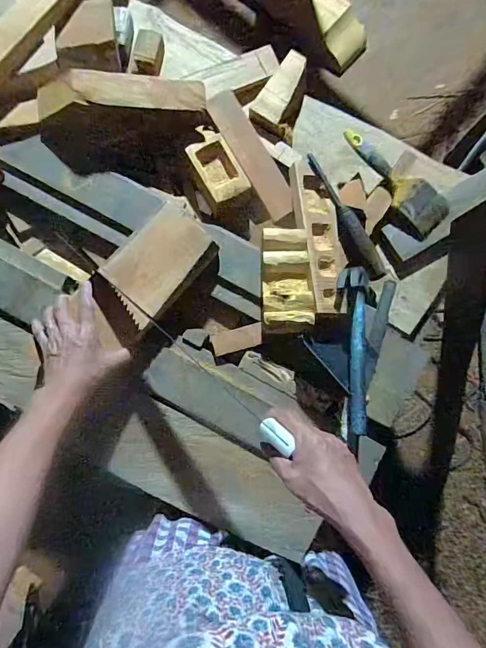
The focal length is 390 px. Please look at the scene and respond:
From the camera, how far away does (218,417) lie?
1.893 feet

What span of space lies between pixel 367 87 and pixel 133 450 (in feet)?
5.162

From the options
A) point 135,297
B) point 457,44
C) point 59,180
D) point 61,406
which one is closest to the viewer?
point 61,406

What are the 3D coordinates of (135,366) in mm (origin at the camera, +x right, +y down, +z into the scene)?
(-156, 62, 561)

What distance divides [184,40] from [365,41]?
3.729ft

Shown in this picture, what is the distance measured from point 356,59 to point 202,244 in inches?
55.23

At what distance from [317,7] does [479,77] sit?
2.094ft

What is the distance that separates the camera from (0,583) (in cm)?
29.2

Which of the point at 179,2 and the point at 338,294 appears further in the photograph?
the point at 179,2

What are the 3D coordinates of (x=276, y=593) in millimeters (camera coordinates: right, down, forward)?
(33, 265, 382)

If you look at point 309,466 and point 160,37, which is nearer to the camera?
point 309,466

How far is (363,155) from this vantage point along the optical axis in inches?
24.54

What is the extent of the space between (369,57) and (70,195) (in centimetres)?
144.0

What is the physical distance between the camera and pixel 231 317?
601 mm

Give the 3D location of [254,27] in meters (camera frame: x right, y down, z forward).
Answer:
(0.042, -1.122, 1.469)

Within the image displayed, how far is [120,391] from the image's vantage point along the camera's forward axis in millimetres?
554

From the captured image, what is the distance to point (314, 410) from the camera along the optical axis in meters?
0.569

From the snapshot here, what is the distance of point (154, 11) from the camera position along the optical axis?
695mm

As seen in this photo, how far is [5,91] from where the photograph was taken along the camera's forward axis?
574mm

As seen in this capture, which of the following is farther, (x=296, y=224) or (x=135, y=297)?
(x=296, y=224)

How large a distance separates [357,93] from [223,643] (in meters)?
1.705

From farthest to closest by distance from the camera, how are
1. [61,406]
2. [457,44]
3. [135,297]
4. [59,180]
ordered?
1. [457,44]
2. [59,180]
3. [135,297]
4. [61,406]

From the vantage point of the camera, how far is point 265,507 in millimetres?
566
